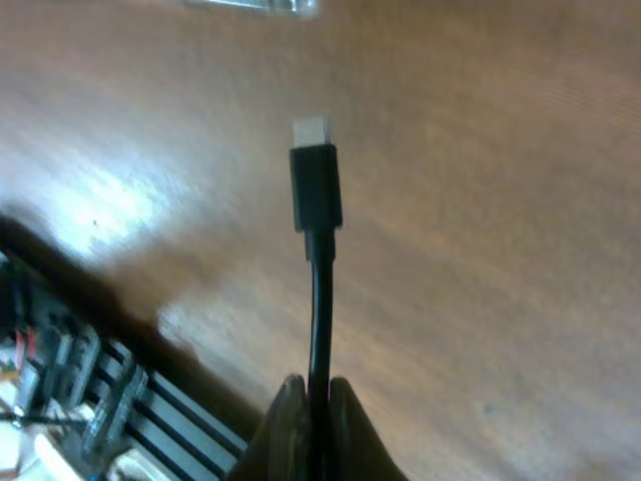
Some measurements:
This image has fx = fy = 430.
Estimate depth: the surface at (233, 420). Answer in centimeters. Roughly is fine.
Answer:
29 centimeters
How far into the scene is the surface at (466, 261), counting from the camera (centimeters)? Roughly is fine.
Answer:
23 centimeters
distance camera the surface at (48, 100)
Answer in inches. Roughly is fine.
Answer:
14 inches
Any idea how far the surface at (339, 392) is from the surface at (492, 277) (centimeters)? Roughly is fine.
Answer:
16 centimeters
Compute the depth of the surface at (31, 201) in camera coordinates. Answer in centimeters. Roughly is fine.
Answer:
38 centimeters
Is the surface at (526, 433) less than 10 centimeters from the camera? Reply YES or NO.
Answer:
NO
